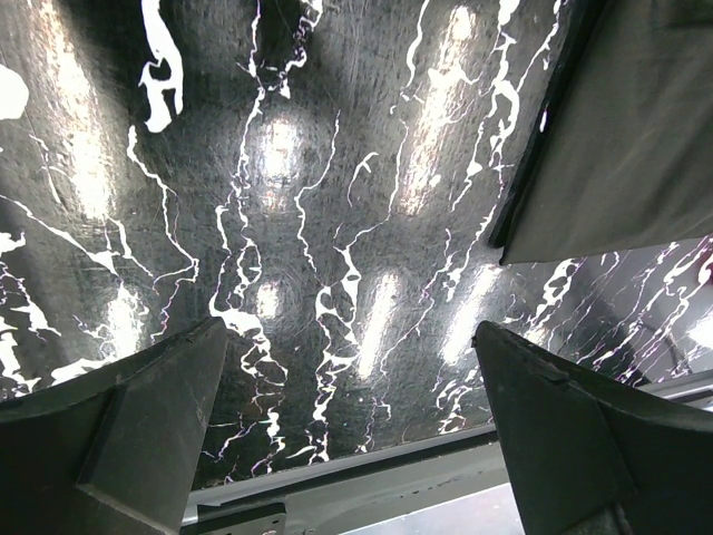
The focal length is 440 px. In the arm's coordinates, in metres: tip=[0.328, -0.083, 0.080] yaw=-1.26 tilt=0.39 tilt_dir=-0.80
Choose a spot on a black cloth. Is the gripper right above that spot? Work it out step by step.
Black cloth: at (617, 181)
Spot straight below the gripper: (302, 221)
Error right in the image ≈ 0.165 m
Error up in the image ≈ 0.004 m
Image right, in the arm's axes = (cos(yaw), sin(yaw)) = (cos(-1.26), sin(-1.26)) = (0.306, -0.952)
Image up, in the arm's axes = (-sin(yaw), cos(yaw)) = (0.952, 0.306)
Move = error right * image right + error up * image up = 0.165 * (0.306, -0.952) + 0.004 * (0.952, 0.306) = (0.054, -0.156) m
New position = tip + move = (0.328, -0.083) + (0.054, -0.156) = (0.382, -0.239) m
Distance to move = sqrt(0.054^2 + (-0.156)^2) = 0.165 m
Lined up (within 0.02 m)? 0.165 >= 0.02, so no
